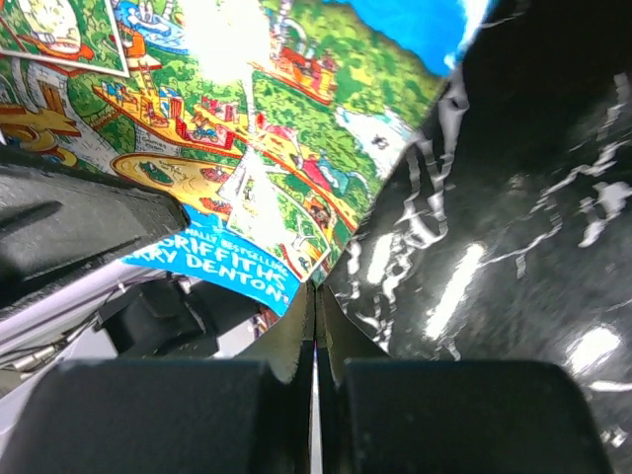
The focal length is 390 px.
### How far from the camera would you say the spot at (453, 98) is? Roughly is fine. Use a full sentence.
The camera is separated from the spot at (453, 98) by 16 centimeters.

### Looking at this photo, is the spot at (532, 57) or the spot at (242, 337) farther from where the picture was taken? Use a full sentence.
Measured from the camera, the farther of the spot at (532, 57) and the spot at (242, 337) is the spot at (242, 337).

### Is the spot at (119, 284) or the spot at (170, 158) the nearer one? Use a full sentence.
Of the two, the spot at (119, 284) and the spot at (170, 158), the one nearest the camera is the spot at (170, 158).

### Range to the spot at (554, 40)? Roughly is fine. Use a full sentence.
From the lens, the spot at (554, 40) is about 12 centimeters away.

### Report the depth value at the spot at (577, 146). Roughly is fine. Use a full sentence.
Judging by eye, the spot at (577, 146) is 13 centimeters from the camera.

